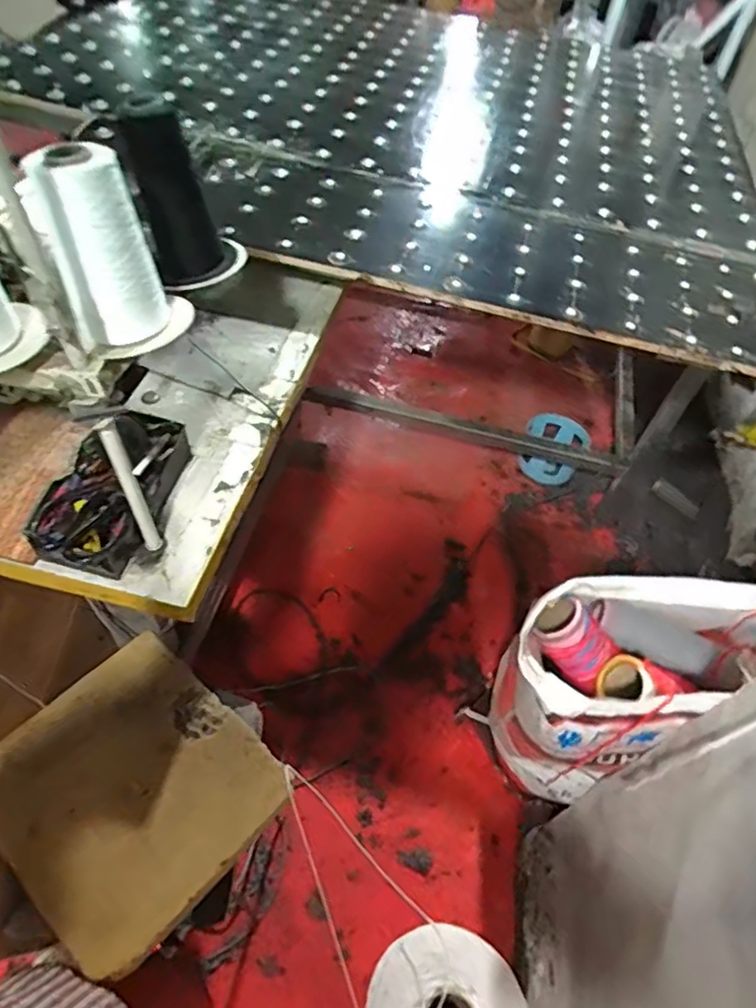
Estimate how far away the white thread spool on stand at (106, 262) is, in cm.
56.8
